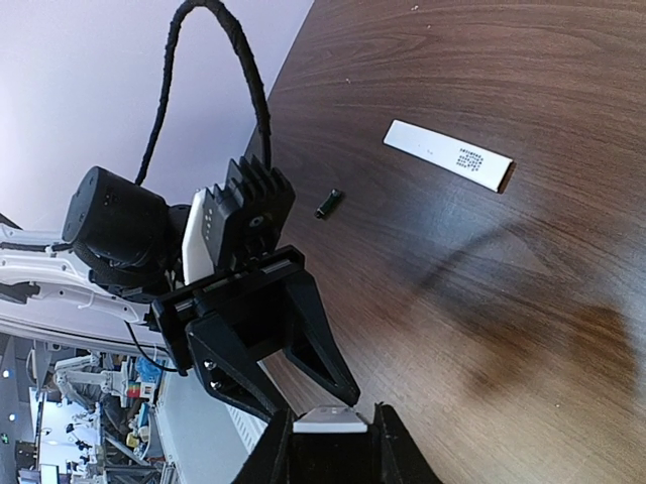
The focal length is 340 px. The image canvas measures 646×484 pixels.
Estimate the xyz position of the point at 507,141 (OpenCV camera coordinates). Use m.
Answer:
(0.145, -0.080, 0.244)

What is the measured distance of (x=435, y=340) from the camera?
10.24 inches

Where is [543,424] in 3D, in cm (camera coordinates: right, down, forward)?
(14.3, 12.3, 17.4)

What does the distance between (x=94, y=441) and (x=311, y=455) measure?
4.466 meters

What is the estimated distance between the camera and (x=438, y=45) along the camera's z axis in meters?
0.323

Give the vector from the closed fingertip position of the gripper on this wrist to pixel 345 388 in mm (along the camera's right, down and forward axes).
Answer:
(8, 24, 78)

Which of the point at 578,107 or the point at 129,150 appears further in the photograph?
the point at 129,150

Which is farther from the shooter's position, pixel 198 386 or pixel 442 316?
pixel 198 386

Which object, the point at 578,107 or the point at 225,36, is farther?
the point at 225,36

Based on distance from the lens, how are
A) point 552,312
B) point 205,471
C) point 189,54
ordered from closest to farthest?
point 552,312
point 205,471
point 189,54

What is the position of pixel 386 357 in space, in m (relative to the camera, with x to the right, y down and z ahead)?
(0.053, 0.106, 0.295)

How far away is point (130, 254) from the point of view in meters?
0.205

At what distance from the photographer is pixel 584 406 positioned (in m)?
0.156

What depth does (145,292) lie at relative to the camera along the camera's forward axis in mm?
259

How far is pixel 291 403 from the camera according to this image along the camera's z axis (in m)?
0.385

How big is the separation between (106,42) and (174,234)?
57.0 cm

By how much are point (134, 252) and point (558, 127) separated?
12.53 inches

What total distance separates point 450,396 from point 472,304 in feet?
0.245

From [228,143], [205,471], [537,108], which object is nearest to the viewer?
[537,108]

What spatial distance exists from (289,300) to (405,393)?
152 millimetres

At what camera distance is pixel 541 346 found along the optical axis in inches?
7.56

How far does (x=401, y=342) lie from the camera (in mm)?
286

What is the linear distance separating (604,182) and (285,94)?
21.90 inches

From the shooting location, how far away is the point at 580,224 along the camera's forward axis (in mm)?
187

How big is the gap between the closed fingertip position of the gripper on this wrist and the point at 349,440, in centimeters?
2.2

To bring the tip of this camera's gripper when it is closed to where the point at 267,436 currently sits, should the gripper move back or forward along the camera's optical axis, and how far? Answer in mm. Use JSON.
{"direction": "back", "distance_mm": 19}

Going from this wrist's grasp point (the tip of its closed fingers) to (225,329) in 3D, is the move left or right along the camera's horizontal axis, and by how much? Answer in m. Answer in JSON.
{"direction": "left", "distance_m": 0.054}
